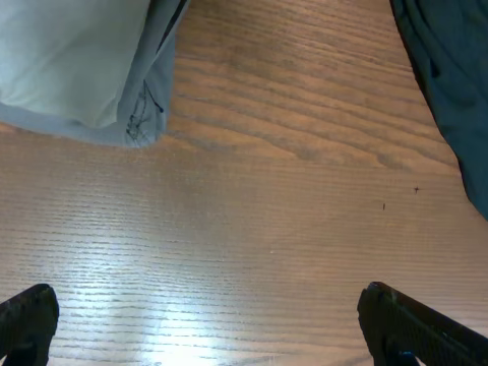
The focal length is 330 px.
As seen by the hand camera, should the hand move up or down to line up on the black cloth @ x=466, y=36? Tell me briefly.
Move up in the image.
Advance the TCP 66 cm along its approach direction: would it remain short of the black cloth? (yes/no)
no
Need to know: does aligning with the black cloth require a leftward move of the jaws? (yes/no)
no
